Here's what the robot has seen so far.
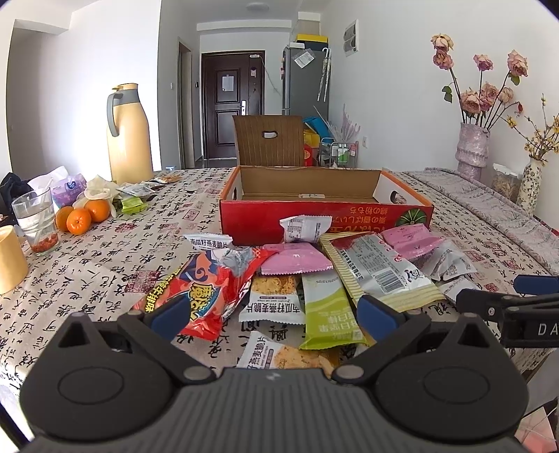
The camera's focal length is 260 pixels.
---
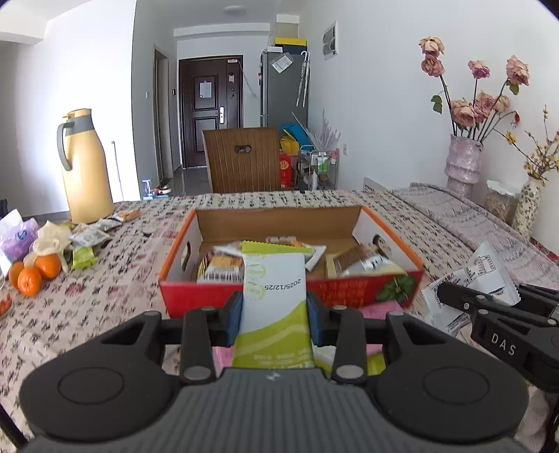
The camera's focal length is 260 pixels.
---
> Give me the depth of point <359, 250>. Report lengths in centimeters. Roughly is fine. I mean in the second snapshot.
37
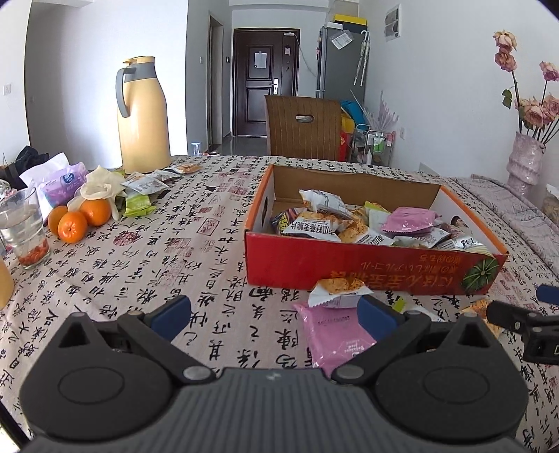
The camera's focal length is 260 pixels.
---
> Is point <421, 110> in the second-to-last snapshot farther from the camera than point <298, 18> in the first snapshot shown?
No.
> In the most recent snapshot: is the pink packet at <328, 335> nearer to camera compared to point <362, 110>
Yes.
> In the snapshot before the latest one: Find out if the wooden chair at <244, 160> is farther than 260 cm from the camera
No.
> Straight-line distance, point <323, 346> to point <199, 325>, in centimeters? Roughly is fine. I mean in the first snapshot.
10
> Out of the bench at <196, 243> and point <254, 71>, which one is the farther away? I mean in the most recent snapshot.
point <254, 71>
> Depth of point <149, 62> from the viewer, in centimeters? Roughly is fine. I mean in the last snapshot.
49
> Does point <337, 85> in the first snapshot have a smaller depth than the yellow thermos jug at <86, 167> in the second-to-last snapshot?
No.
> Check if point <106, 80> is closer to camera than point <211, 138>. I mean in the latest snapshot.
Yes.
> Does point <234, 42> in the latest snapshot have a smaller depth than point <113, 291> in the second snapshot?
No.
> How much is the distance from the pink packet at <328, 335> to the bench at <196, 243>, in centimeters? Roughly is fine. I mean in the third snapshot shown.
22
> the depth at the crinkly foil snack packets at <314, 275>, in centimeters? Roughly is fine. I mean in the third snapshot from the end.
28
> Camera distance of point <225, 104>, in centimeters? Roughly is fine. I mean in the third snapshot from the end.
436
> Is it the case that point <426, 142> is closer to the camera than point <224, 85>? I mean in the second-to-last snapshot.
Yes.
